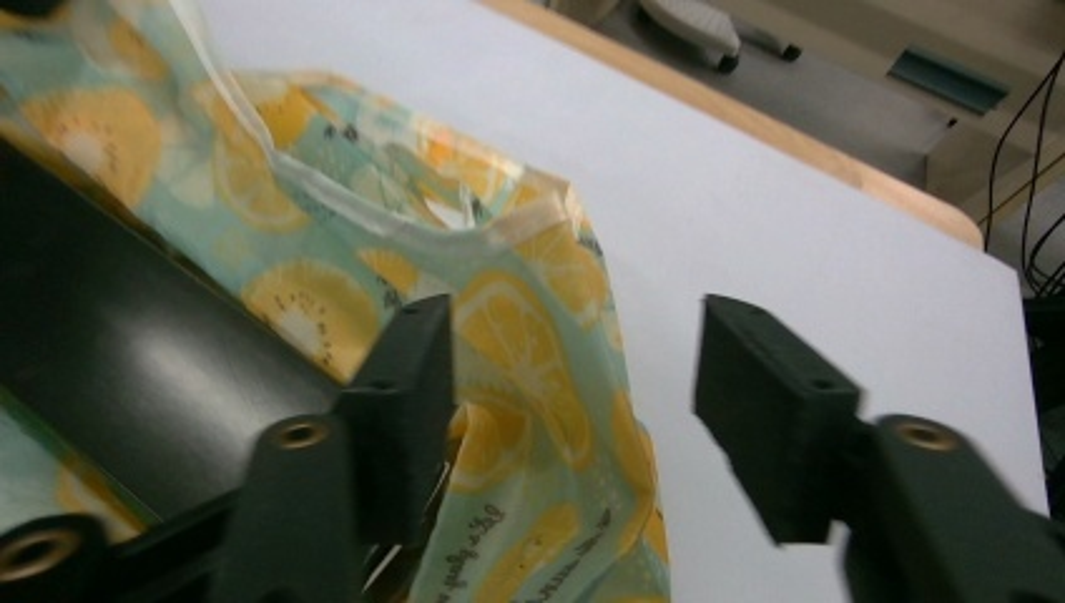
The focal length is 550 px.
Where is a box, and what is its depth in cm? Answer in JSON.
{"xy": [114, 340], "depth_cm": 13.8}
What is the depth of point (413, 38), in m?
0.35
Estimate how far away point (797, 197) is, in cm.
33.3
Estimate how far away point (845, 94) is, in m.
1.76
